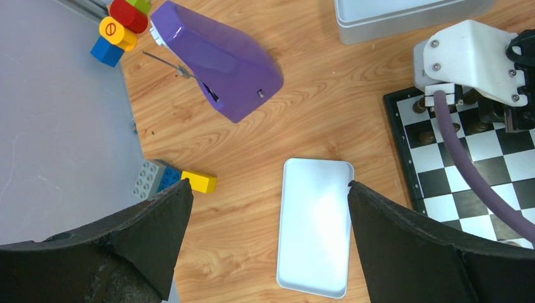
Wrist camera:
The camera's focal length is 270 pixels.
**Question:** Find the left/right offset of the white tray @ x=315, y=233 relative to the tips of the gripper. Answer in mm. Positive means right.
**Answer:** 63

**Question:** Camera-to-white tray @ x=315, y=233 range, in mm?
**Answer:** 393

